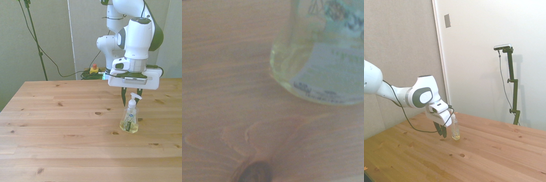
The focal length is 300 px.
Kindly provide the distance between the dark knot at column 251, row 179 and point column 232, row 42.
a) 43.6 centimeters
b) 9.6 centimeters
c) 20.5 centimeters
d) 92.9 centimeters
b
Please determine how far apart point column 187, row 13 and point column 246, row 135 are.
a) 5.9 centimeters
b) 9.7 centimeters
b
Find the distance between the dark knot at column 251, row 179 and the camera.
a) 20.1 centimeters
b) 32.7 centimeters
a
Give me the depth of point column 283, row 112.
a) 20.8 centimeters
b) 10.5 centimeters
a
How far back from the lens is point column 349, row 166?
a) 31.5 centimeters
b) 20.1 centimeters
b
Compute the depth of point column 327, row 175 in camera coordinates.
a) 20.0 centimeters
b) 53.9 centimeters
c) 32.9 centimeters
a
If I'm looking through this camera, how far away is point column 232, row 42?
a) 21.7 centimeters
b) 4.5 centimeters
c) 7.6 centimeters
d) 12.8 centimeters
a
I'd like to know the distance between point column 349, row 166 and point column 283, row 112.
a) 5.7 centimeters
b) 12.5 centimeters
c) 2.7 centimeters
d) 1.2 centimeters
a
